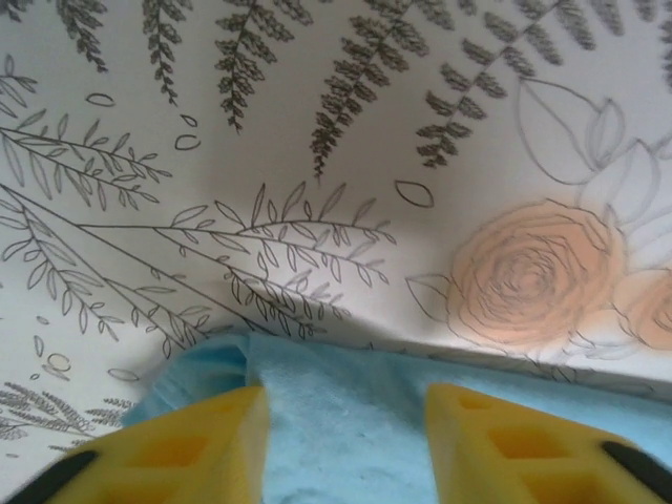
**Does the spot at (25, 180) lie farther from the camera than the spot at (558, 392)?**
No.

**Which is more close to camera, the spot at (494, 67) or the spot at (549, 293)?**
The spot at (494, 67).

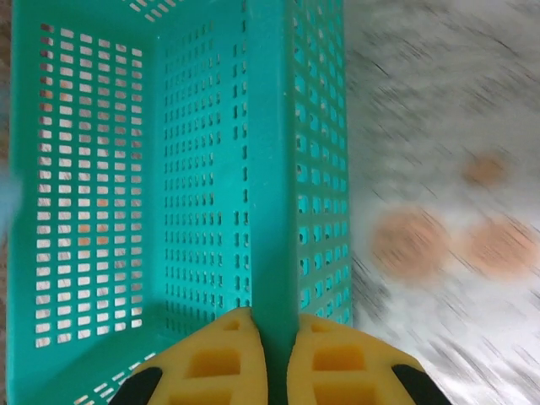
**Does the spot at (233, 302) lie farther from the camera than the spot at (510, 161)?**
Yes.

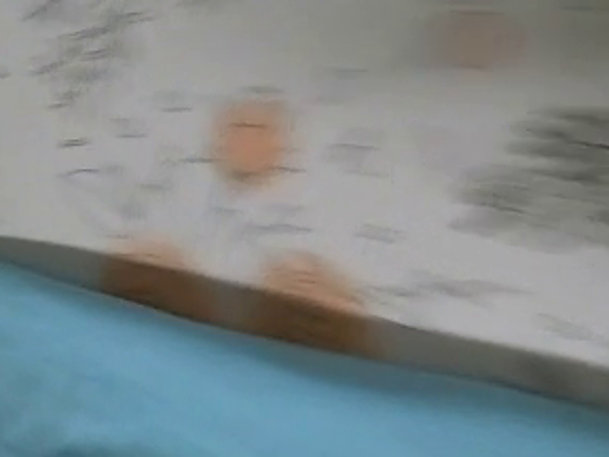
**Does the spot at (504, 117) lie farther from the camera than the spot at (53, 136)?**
No.

